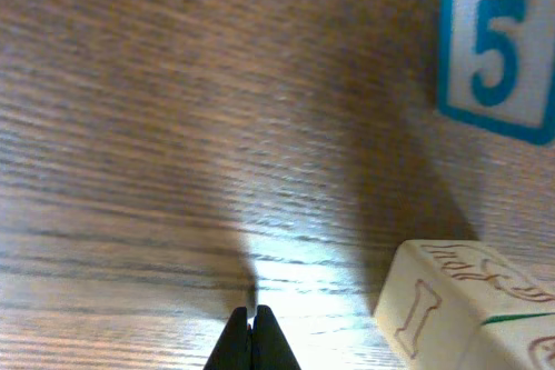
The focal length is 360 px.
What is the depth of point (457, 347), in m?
0.078
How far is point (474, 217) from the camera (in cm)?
10.3
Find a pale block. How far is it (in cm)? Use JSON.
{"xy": [456, 287], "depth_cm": 8.3}
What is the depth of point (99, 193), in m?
0.077
